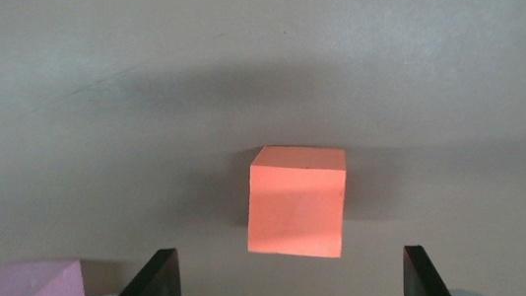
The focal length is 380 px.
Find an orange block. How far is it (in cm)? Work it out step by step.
Pixel: (296, 183)
Edges: (250, 198), (343, 203)
Span in pixels = sqrt((343 - 250)^2 + (203 - 198)^2) = 93 px
Actual span: about 6.0 cm
Depth = focal length * actual span / span in pixels = 380 * 6.0 / 93 = 24.5 cm
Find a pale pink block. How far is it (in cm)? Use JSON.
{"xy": [42, 293], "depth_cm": 28.3}
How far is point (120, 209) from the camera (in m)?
0.313
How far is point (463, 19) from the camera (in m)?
0.281
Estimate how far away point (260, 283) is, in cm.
31.9
